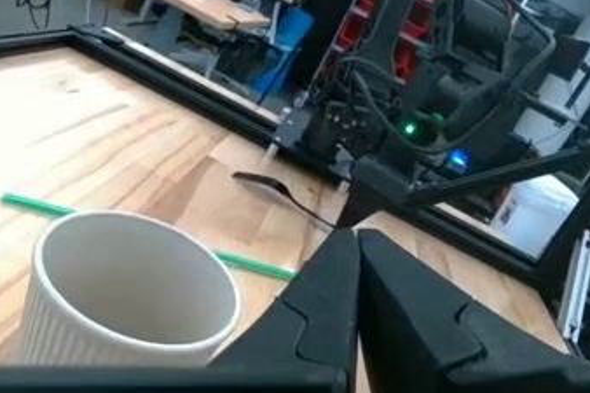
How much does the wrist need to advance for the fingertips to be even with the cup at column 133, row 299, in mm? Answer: 126 millimetres
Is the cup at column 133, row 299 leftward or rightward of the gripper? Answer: Left
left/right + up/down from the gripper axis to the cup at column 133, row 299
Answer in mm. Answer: Left 91 millimetres, then down 93 millimetres
